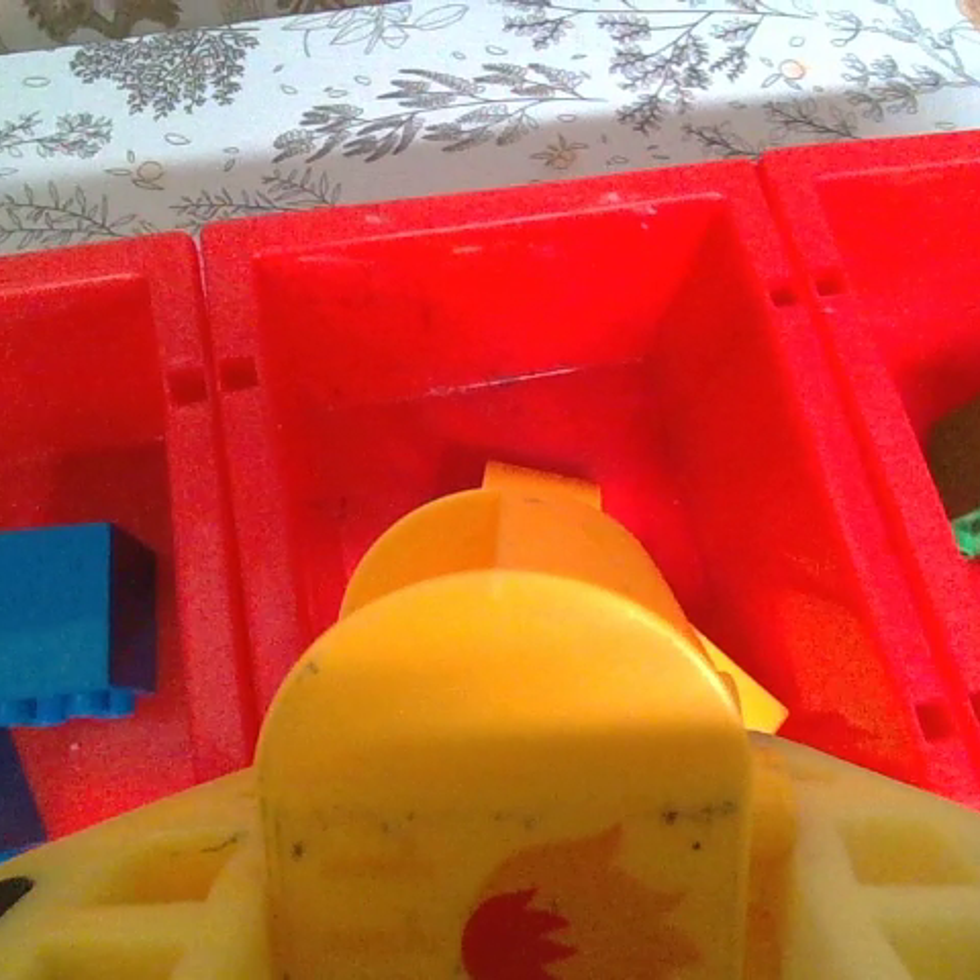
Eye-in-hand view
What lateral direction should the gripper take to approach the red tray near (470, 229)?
left
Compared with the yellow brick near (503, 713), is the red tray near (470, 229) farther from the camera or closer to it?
farther
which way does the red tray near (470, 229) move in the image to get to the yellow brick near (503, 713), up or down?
down
